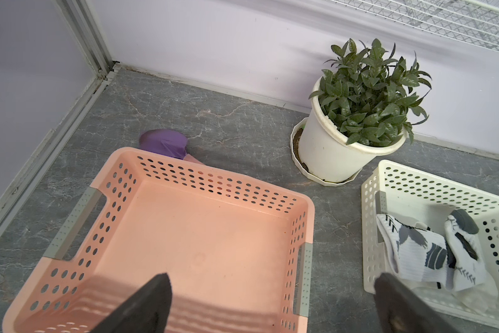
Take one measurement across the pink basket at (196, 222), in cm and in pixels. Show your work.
Physical span ≈ 30.3 cm
Edges: (49, 246), (310, 262)
Span in pixels = sqrt((310 - 49)^2 + (262 - 246)^2) = 261 px
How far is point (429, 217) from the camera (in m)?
0.443
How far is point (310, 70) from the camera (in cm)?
48.0
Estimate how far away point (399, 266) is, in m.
0.295
